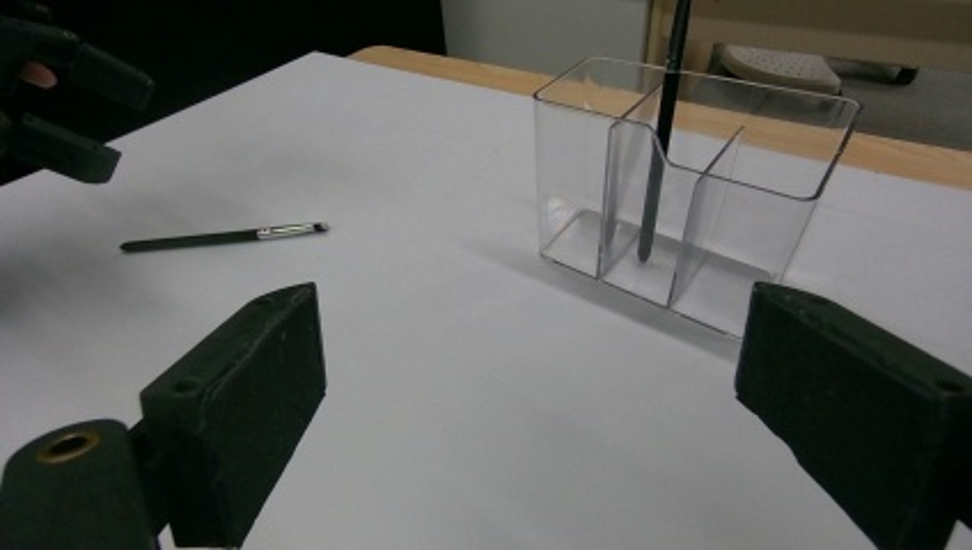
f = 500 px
> the organizer at [759, 136] how wide
12.3 cm
> Which is closer to the camera if you compare the organizer at [759, 136] and the dark pen at [278, 232]?
The organizer
> If you measured straight from the dark pen at [278, 232] to the organizer at [759, 136] with a ruler, what would you get?
29.5 cm
